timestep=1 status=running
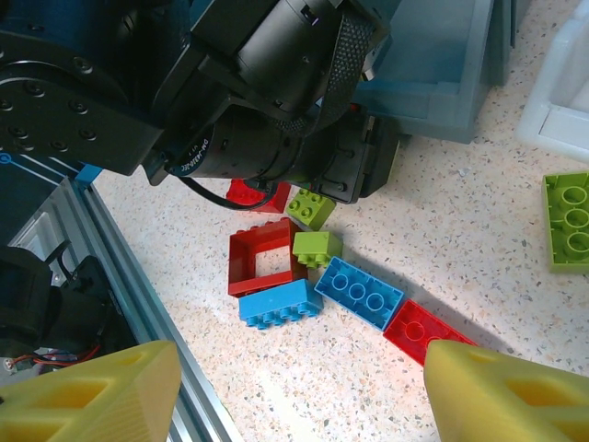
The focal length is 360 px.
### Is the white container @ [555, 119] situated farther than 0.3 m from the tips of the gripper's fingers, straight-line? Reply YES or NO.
NO

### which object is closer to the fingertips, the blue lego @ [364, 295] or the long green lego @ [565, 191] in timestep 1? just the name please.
The blue lego

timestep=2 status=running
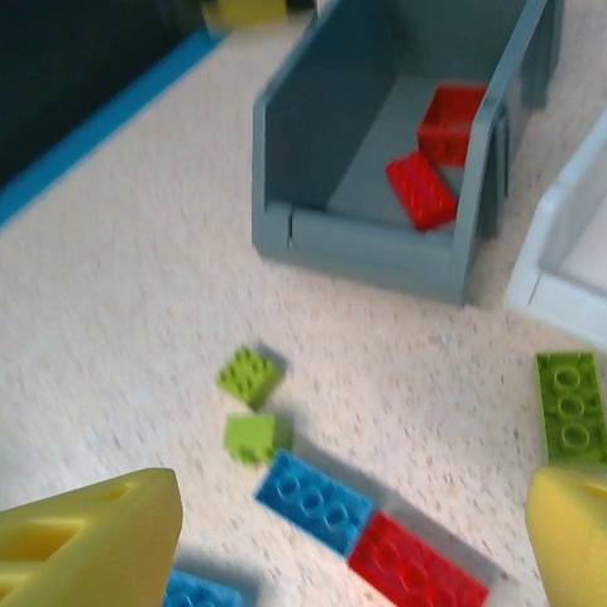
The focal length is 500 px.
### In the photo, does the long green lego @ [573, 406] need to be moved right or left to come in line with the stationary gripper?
Left

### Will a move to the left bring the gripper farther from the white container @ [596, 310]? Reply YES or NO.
YES

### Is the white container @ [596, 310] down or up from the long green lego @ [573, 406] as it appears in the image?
Up

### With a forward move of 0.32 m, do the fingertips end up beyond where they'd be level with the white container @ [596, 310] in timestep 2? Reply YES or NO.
YES

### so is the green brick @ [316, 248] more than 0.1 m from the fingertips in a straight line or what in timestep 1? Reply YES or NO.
YES

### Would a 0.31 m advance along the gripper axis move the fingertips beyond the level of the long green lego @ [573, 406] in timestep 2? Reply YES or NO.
YES

